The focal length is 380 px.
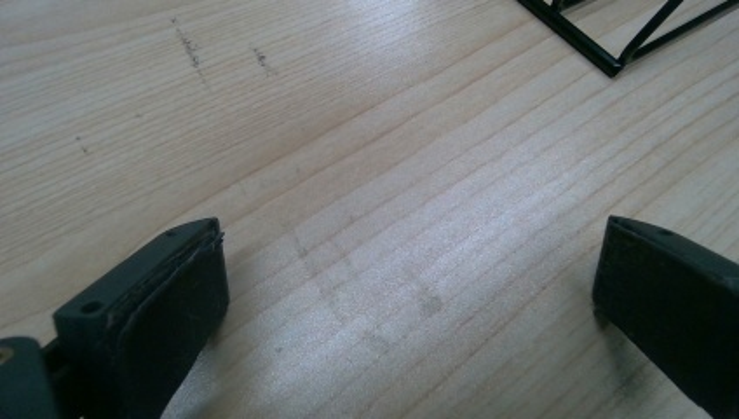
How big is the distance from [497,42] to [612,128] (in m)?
0.050

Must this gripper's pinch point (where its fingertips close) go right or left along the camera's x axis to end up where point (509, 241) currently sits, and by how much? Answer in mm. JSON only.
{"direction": "right", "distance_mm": 29}

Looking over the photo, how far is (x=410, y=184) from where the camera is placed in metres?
0.114

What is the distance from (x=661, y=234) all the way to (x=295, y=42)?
12.7 cm

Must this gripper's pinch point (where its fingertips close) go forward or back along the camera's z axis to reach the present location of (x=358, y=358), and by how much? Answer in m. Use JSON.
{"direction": "back", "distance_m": 0.020}

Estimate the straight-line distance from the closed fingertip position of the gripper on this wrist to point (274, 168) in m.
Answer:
0.044

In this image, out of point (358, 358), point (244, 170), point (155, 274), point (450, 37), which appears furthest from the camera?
point (450, 37)

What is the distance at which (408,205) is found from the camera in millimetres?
111

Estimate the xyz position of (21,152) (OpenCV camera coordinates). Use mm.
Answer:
(-112, -18, 121)

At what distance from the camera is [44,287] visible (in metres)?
0.102

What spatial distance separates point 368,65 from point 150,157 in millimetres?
79

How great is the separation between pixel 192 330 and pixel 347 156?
0.067 meters

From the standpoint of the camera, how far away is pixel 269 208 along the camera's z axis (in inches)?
4.38

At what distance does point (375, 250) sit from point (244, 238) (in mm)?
37

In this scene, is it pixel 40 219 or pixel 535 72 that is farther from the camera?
pixel 535 72

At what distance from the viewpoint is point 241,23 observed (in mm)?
145

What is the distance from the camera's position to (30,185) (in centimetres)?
11.6

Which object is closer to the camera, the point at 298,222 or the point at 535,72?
the point at 298,222

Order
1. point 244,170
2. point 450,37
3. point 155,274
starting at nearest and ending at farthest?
point 155,274 < point 244,170 < point 450,37

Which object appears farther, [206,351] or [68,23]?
[68,23]

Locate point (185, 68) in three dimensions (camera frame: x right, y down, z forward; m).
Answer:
(-0.066, -0.050, 0.135)

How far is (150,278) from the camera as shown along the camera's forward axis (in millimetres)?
62

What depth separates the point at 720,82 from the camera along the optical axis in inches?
5.06

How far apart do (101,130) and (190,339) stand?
91 millimetres

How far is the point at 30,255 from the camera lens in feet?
0.348

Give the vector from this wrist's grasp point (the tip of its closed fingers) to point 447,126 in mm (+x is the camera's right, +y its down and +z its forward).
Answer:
(15, -34, 9)

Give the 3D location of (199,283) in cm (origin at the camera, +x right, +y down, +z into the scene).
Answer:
(-3.4, 1.5, 7.5)
